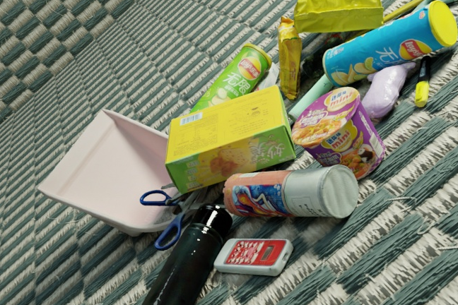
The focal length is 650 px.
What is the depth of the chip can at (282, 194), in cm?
93.5
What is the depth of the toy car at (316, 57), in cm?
120.3
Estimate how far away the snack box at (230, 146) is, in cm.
111.5
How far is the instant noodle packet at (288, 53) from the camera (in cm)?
121.1
